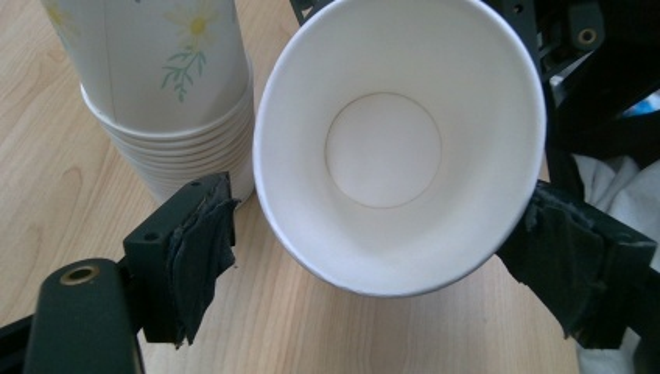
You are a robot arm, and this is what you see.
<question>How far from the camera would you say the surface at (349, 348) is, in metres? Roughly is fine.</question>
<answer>Close to 0.20 metres.</answer>
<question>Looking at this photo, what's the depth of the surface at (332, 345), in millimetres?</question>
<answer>Depth: 199 millimetres.</answer>
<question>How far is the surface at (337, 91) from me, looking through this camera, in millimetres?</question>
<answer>Depth: 100 millimetres.</answer>
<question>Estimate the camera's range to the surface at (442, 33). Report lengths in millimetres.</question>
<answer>Roughly 83 millimetres.</answer>
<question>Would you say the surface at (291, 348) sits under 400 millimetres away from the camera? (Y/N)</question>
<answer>Y</answer>
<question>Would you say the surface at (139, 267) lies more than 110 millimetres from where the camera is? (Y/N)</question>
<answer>N</answer>
